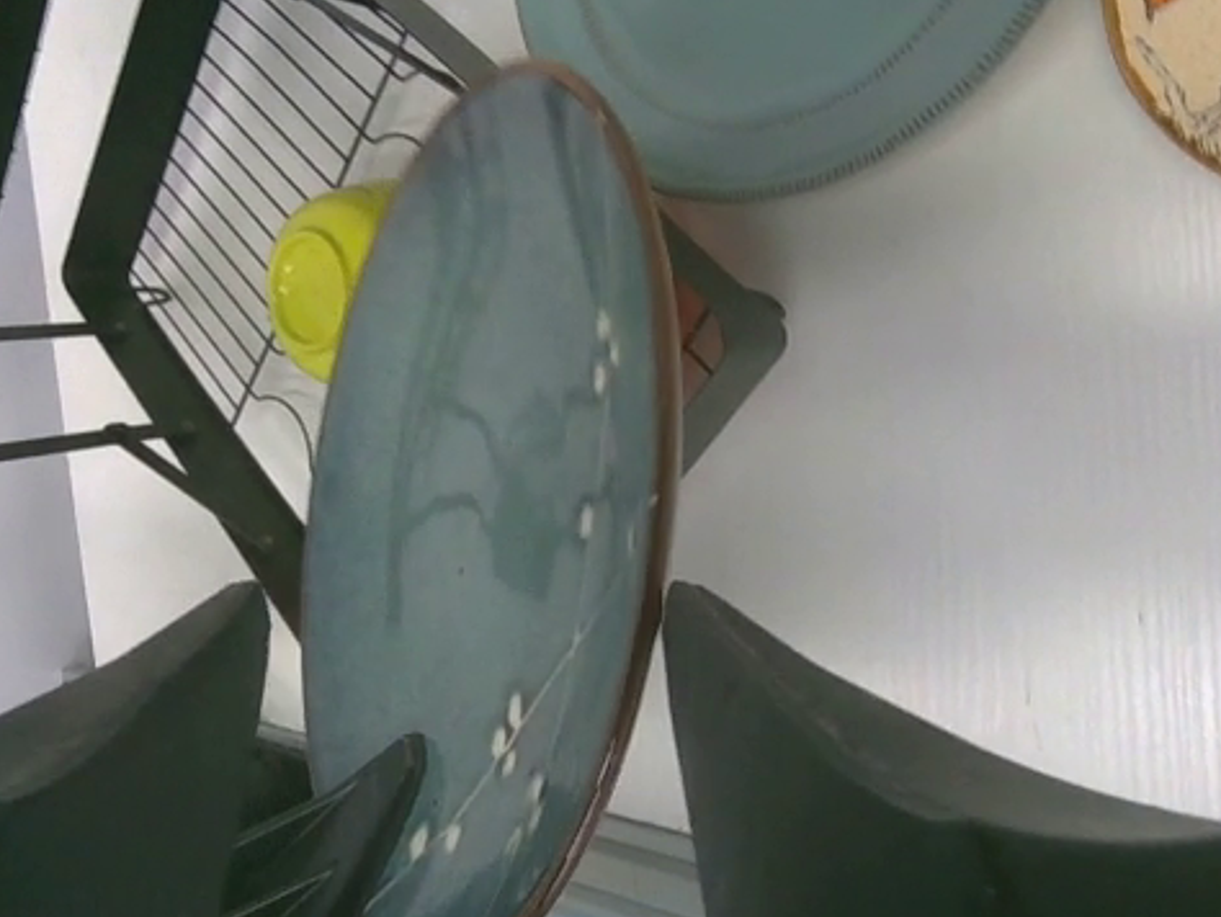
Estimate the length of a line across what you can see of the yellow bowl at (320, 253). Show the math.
Real size ~ 8.5 cm
Edge pixels: (287, 352), (343, 189)
Size in the image = sqrt((343 - 287)**2 + (352 - 189)**2) = 172 px
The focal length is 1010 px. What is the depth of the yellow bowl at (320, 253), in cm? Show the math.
Depth = focal length * real size / size in the image = 1010 * 8.5 / 172 = 49.9 cm
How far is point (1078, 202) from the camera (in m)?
0.33
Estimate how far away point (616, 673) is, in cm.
17.6
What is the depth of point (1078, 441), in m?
0.34
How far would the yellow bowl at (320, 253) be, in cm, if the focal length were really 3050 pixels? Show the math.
Depth = focal length * real size / size in the image = 3050 * 8.5 / 172 = 150.7 cm
